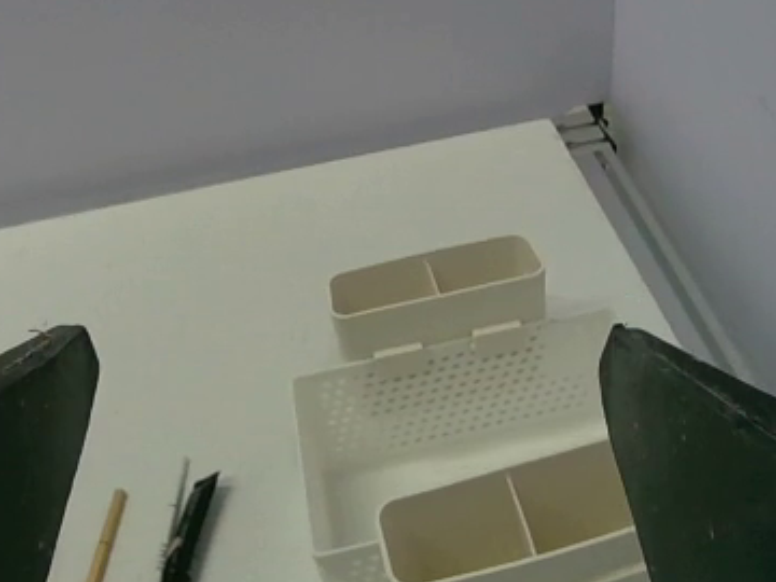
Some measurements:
> What is the Euclidean distance from the gripper fingertips to the white perforated plastic tray at (414, 402)?
Roughly 39.4 centimeters
